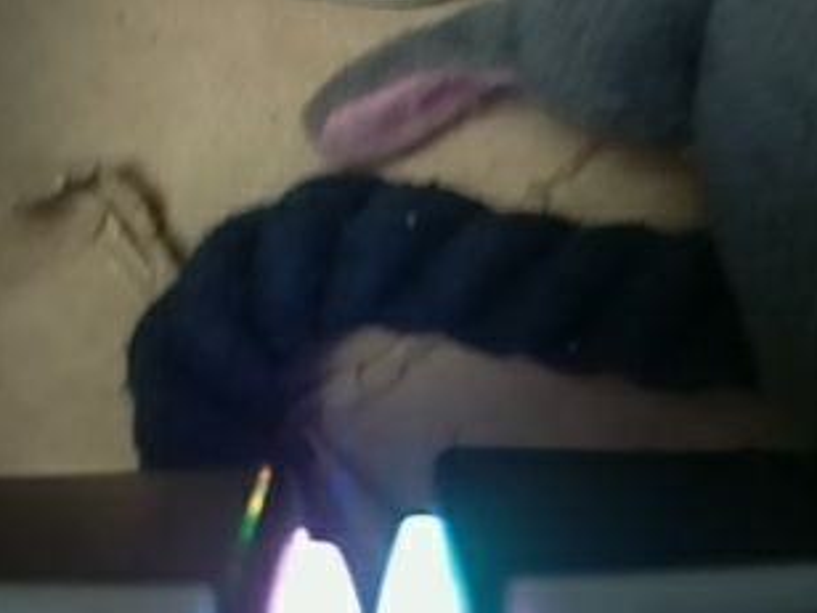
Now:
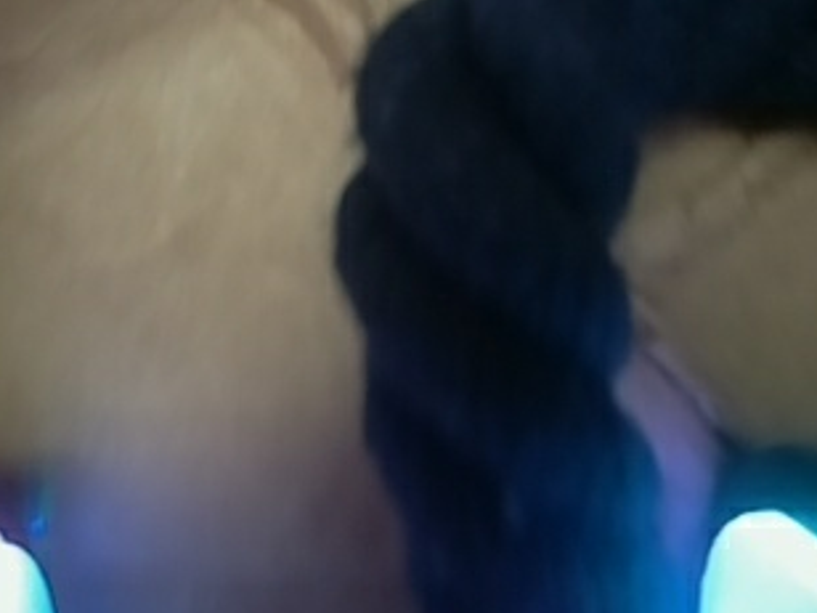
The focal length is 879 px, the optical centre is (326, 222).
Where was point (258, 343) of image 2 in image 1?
[113, 443]
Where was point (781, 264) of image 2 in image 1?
[425, 404]
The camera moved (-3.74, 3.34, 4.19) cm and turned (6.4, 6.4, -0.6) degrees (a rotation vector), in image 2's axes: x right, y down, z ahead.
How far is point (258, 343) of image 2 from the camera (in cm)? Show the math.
In image 1: (113, 443)
Lens distortion: small
With the camera's turn undone = (113, 443) rotated by (-6.4, -6.4, 0.6) degrees = (-7, 558)
Parallax in x = -7 - 258 = -265 px
Pixels from centre = -7 - 326 = -333 px
Depth = (focal length * move right - pixels from centre * move ahead) / parallax = (879 * (-3.74) - (-333) * 4.19) / (-265) = (-3287.46 - (-1395.27)) / (-265) = -1892.19 / (-265) = 7.1 cm
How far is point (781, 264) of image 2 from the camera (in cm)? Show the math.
In image 1: (425, 404)
Lens distortion: too large to triangulate
Estimated depth ~ 7.1 cm
